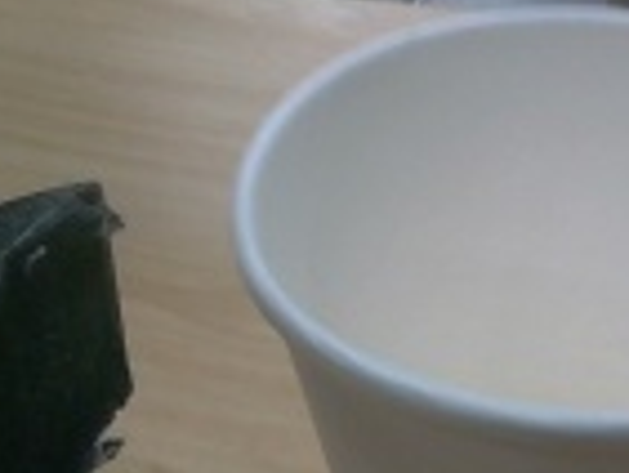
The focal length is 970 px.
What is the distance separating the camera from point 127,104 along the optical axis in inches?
14.34

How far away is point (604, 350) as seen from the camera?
17.9 centimetres

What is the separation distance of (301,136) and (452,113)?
0.099ft

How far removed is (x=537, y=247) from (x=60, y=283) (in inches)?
4.27

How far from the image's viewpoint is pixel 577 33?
0.499 ft

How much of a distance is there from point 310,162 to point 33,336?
0.07 meters

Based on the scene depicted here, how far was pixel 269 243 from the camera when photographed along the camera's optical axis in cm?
12.4

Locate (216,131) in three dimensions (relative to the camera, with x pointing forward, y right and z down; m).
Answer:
(0.344, -0.032, -0.036)

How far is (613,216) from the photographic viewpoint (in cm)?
16.4

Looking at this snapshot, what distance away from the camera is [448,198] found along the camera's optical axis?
0.16 metres

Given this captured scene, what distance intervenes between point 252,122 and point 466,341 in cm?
18.3

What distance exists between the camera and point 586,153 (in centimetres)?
15.9

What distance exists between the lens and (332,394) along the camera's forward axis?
109 mm

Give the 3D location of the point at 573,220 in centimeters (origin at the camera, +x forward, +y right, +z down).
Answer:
(16.6, 4.6, -0.3)

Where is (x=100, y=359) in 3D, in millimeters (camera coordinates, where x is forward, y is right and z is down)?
(85, -17, 10)

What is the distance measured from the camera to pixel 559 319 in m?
0.18
